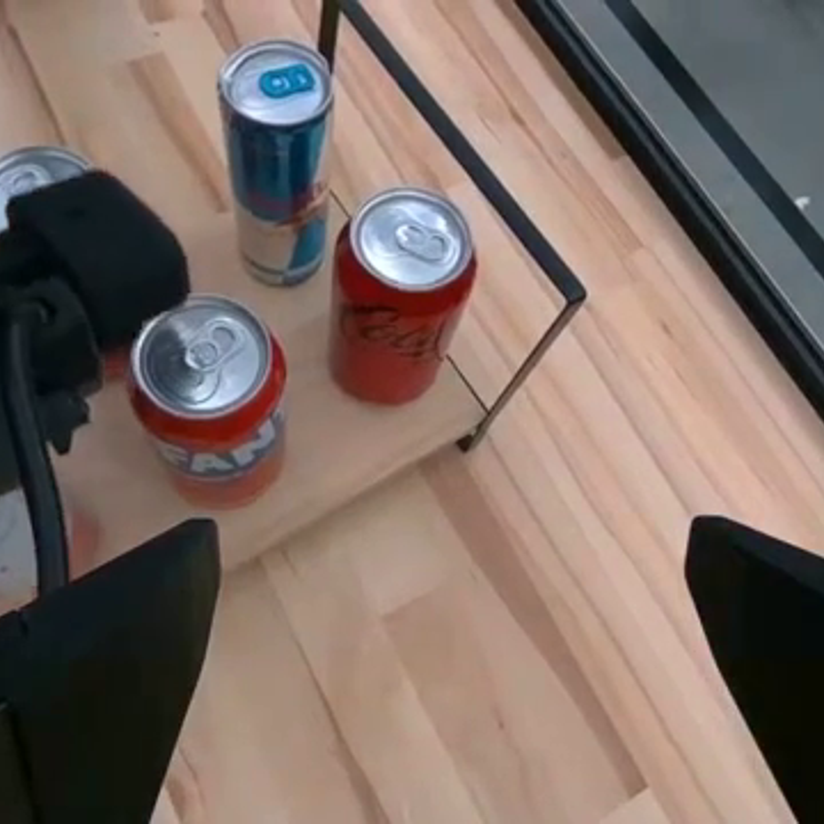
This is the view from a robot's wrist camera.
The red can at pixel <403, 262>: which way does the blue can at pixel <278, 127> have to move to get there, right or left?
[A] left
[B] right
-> [B]
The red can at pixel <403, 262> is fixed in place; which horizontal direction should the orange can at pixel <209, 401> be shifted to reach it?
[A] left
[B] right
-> [B]
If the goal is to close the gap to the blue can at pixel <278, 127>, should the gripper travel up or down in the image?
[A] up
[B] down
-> [A]
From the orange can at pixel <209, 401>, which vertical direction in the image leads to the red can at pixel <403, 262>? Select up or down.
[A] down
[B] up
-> [B]
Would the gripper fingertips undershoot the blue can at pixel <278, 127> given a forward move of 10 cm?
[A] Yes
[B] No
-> [A]
